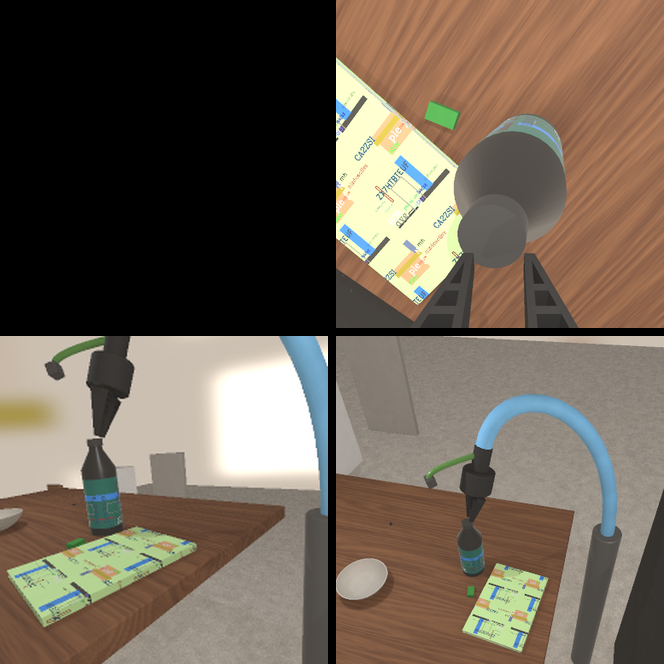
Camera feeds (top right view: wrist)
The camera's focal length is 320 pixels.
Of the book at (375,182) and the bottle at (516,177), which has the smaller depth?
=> bottle
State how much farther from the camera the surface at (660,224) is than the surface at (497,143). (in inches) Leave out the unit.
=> 5.3
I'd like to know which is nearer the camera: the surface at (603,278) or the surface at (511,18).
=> surface at (511,18)
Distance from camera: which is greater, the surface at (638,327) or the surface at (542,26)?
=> surface at (638,327)
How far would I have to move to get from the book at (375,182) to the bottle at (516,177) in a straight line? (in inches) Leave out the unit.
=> 8.9
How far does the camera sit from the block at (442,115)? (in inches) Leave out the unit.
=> 12.4
